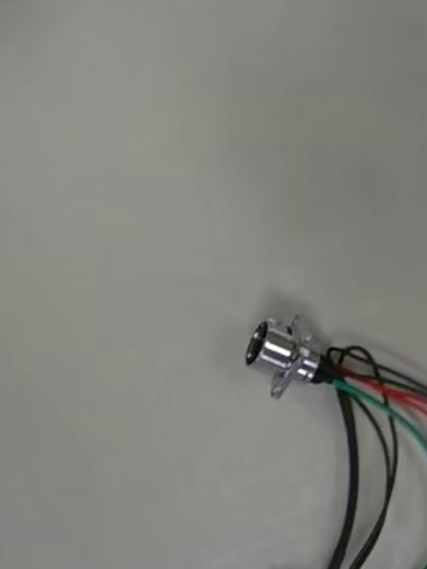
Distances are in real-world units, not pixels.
The direct distance between the spot at pixel (260,476) and the spot at pixel (399,309) works out to 0.112 m.
Measured from the camera, the spot at pixel (309,171) is 0.344 m away.
From the viewpoint of this photo, the spot at pixel (212,361) is 0.346 m away.
